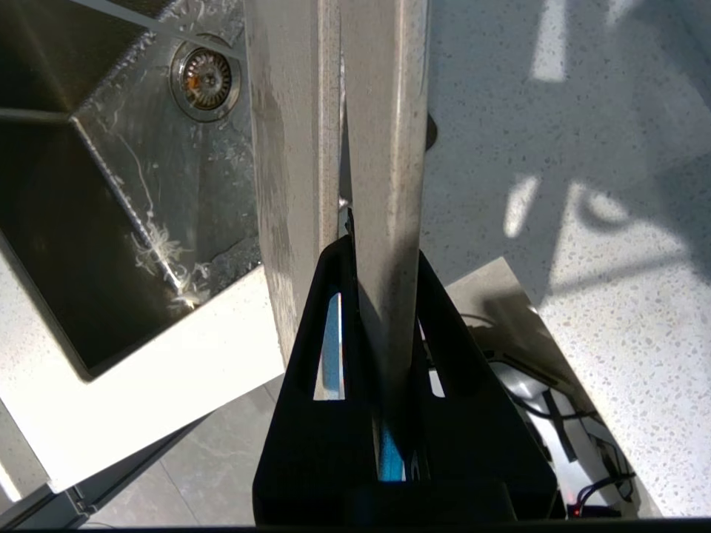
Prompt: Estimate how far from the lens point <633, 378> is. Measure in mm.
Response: 372mm

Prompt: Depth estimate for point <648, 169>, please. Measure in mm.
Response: 342mm

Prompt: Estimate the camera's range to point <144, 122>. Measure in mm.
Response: 730mm

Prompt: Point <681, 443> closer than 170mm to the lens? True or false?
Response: False

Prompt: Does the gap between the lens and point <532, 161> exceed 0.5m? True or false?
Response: False

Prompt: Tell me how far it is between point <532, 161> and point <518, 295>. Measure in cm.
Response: 10.5cm

